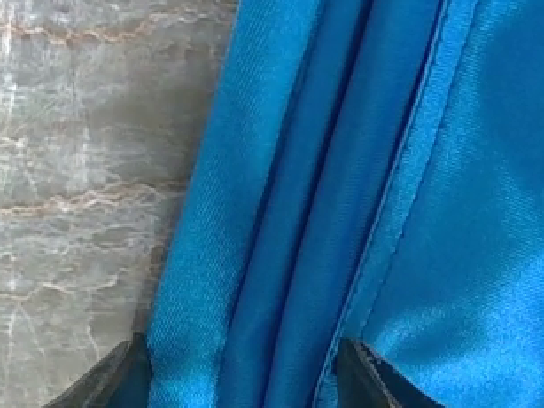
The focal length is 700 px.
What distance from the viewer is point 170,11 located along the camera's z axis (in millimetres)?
128

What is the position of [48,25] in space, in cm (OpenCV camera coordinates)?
(-4.0, -3.2, 12.7)

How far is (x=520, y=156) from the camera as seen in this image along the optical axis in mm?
136

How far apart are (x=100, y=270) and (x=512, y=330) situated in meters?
0.087

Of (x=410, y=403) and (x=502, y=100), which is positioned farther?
(x=502, y=100)

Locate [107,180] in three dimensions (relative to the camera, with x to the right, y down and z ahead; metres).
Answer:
(-0.033, -0.005, 0.137)

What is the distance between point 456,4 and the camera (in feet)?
0.423

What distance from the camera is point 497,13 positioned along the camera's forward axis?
132 mm

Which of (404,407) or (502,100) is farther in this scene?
(502,100)

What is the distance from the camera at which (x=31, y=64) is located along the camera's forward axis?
0.129m

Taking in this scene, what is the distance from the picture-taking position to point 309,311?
139 mm

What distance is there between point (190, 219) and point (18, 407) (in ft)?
0.200

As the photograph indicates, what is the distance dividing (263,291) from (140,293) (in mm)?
27

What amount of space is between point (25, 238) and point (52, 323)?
0.020m

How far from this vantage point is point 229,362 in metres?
0.143

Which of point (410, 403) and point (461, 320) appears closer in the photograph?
point (410, 403)

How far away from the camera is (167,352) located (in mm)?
144

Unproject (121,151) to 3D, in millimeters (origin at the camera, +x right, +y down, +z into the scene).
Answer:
(-29, -10, 136)

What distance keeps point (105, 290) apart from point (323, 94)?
6.0 centimetres

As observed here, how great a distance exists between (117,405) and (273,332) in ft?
0.133

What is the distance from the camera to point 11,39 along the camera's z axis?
0.416 ft
